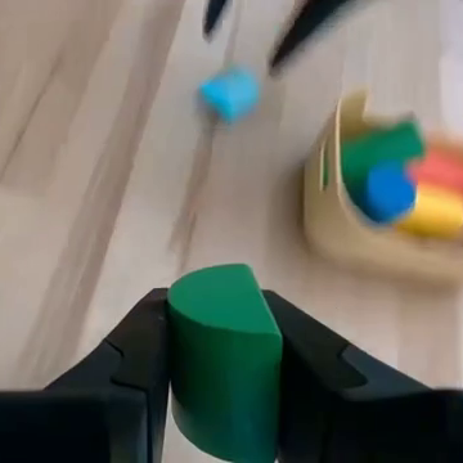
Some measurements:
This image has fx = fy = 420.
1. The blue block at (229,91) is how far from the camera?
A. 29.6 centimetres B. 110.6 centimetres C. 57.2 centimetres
A
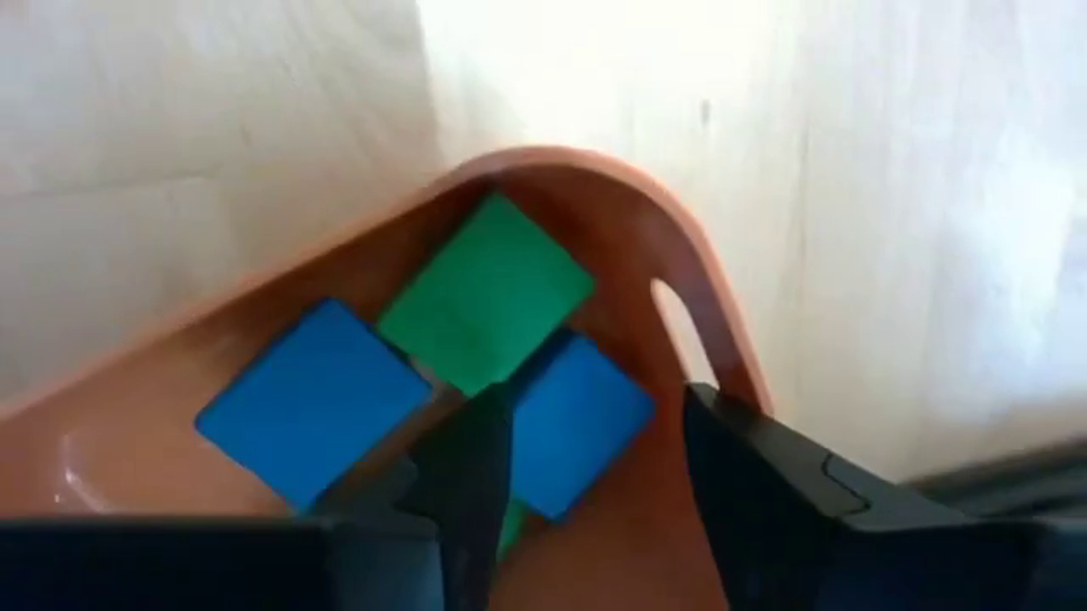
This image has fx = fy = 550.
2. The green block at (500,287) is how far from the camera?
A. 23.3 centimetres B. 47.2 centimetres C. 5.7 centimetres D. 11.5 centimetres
D
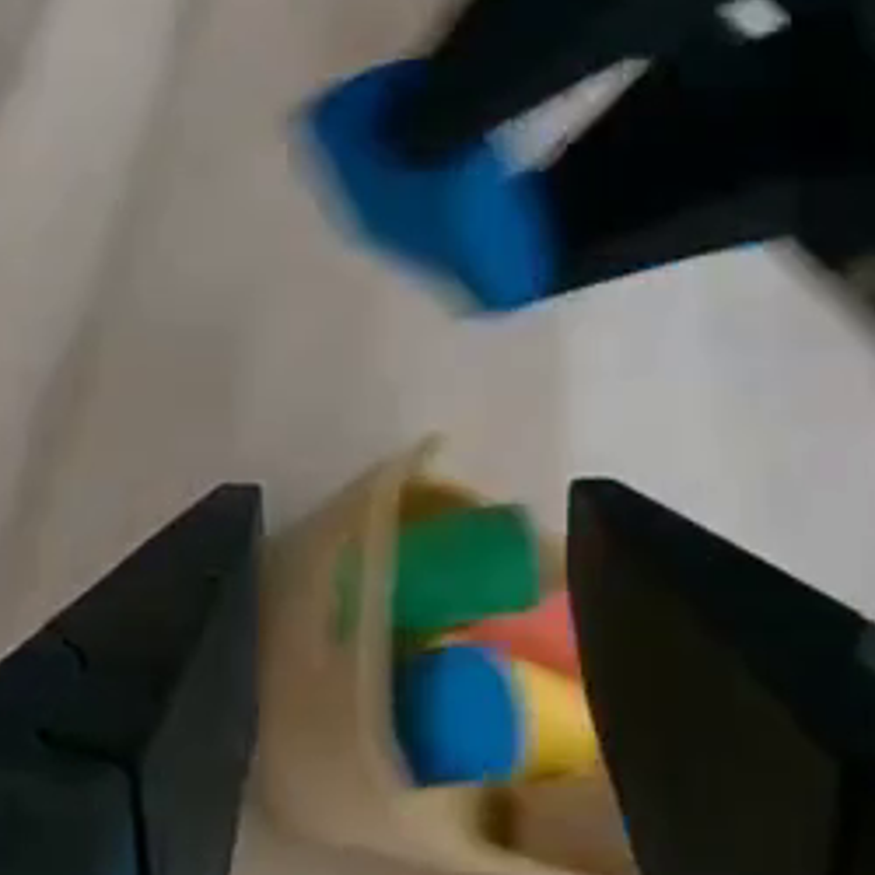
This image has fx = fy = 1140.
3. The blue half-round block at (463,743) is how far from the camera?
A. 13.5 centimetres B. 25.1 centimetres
B
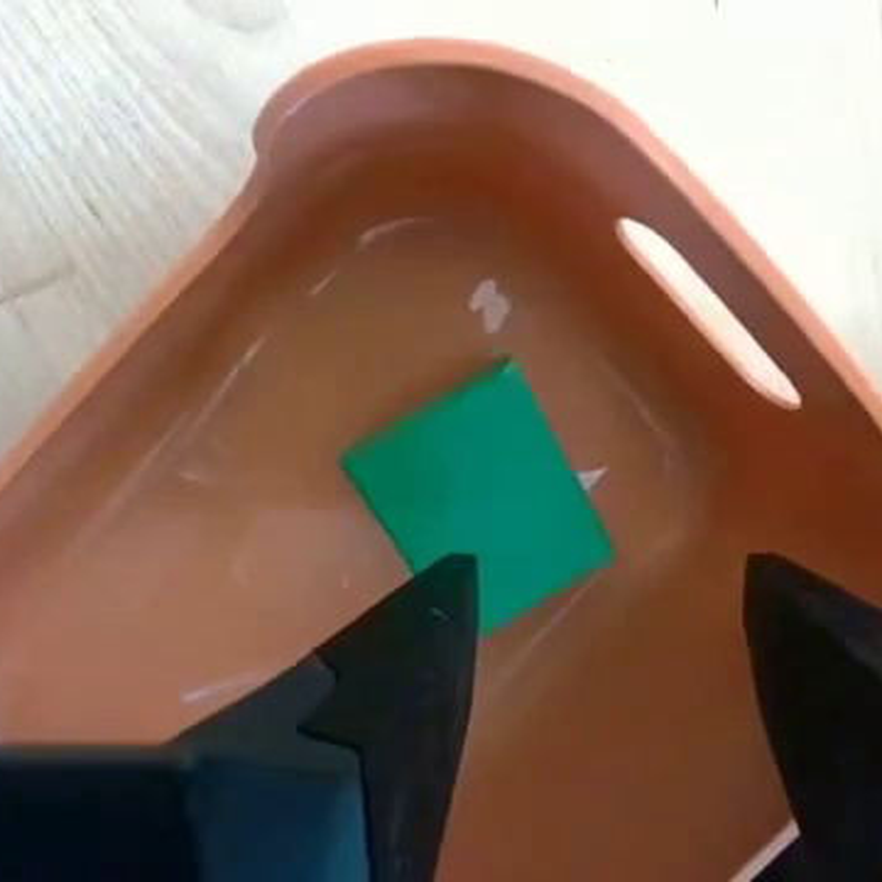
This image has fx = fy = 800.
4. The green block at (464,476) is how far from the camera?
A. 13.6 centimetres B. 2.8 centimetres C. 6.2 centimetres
A
